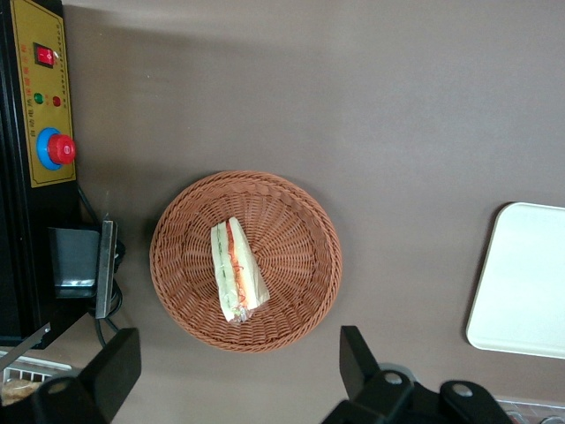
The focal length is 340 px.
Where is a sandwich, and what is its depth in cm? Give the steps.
Location: (242, 287)
Edge pixels: (215, 278), (255, 262)
Span in pixels = √((255 - 215)² + (278 - 262)²) = 43 px
True span ≈ 6.1 cm
Depth = focal length × true span / span in pixels = 340 × 6.1 / 43 = 48.2 cm
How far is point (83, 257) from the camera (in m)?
0.502
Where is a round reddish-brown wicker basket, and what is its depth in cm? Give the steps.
Location: (289, 230)
Edge pixels: (150, 261), (341, 261)
Span in pixels = 341 - 150 = 191 px
True span ≈ 28.9 cm
Depth = focal length × true span / span in pixels = 340 × 28.9 / 191 = 51.4 cm
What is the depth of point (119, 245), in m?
0.557
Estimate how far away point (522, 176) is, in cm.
54.1
